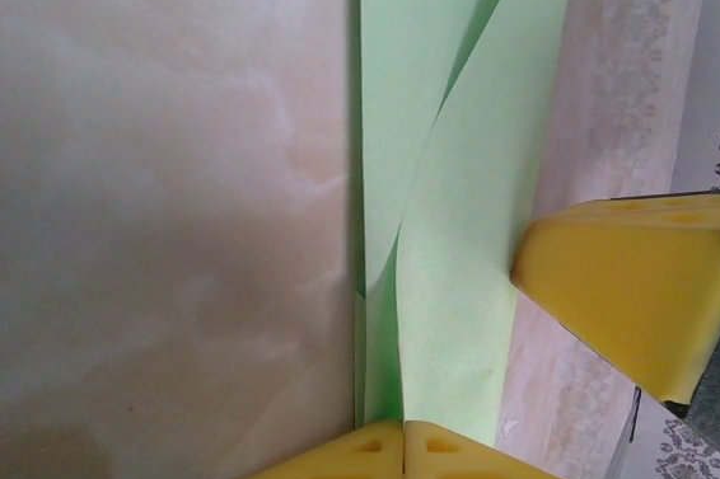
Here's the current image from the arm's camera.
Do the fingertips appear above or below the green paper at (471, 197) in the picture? Below
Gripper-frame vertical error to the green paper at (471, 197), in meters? Up: 0.038 m
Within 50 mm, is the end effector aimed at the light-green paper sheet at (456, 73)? Nope
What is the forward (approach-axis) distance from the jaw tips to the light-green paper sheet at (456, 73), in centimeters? 3.4 cm
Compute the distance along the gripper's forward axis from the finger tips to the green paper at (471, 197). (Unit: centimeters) 3.3 cm
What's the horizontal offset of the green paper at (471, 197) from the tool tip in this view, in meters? Right: 0.014 m
